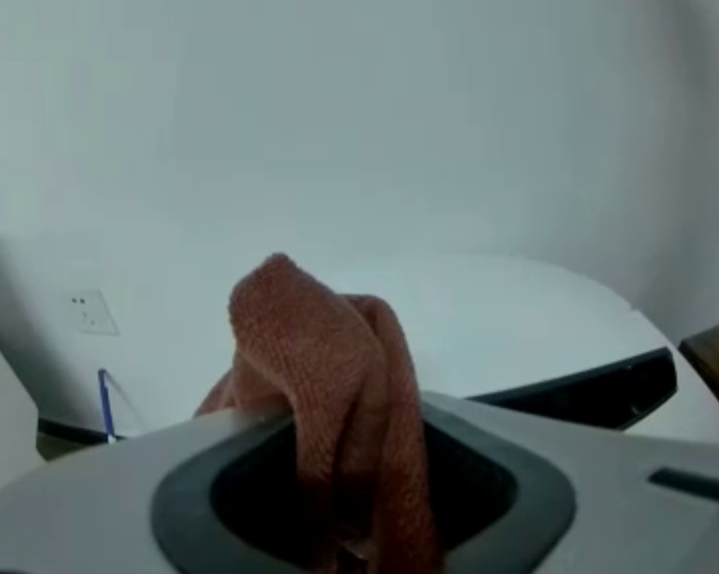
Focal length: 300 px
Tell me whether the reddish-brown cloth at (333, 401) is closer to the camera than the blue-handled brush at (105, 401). yes
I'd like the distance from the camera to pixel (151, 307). 13.8in
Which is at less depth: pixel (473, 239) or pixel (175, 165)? pixel (175, 165)
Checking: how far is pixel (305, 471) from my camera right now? 3.1in
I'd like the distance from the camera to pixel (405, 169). 11.4in
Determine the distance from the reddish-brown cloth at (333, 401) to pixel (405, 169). 10.2in
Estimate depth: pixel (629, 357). 7.3in
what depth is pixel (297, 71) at 9.0in
